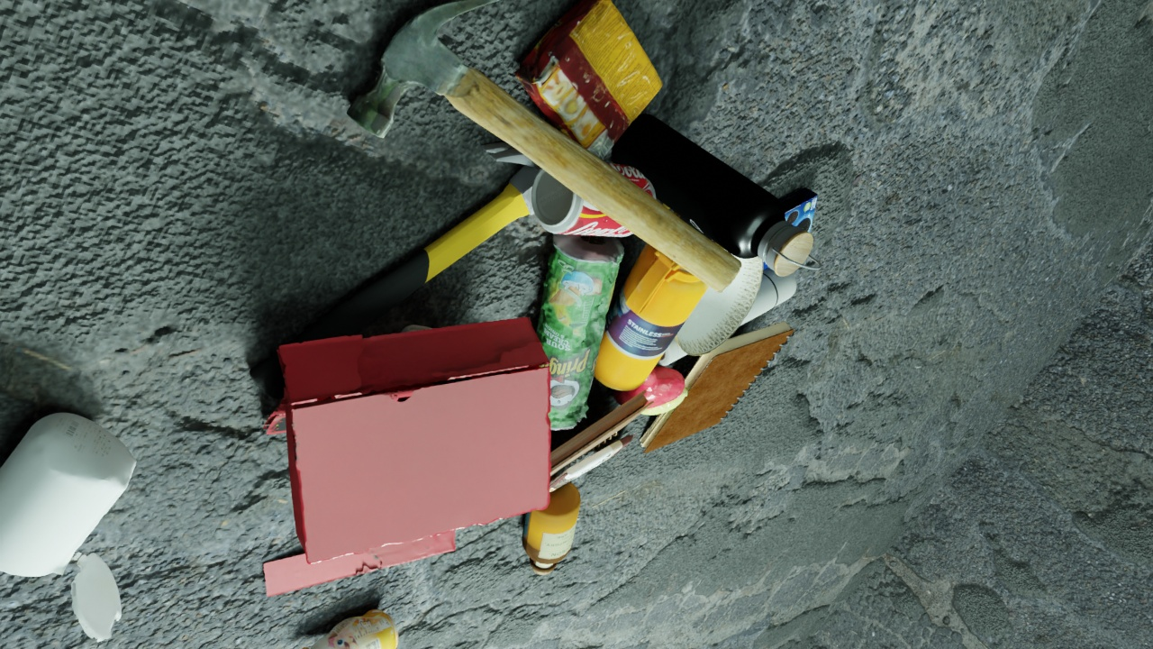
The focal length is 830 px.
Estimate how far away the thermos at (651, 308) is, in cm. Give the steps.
Edges: (678, 263), (599, 382)
True size across the line of sight ≈ 14.7 cm
Size in the image = √((678 - 599)² + (382 - 263)²) = 143 px
Distance from the camera = focal length × true size / size in the image = 830 × 14.7 / 143 = 85.3 cm
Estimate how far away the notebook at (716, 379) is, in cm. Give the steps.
Edges: (644, 451), (791, 328)
True size across the line of sight ≈ 26.3 cm
Size in the image = √((791 - 644)² + (451 - 328)²) = 192 px
Distance from the camera = focal length × true size / size in the image = 830 × 26.3 / 192 = 113.7 cm
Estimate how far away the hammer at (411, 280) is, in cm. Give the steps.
Edges: (263, 390), (536, 176)
True size across the line of sight ≈ 30.1 cm
Size in the image = √((536 - 263)² + (390 - 176)²) = 347 px
Distance from the camera = focal length × true size / size in the image = 830 × 30.1 / 347 = 72.0 cm
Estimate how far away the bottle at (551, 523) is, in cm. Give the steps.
Edges: (561, 486), (542, 574)
True size across the line of sight ≈ 12.0 cm
Size in the image = √((561 - 542)² + (574 - 486)²) = 90 px
Distance from the camera = focal length × true size / size in the image = 830 × 12.0 / 90 = 110.7 cm
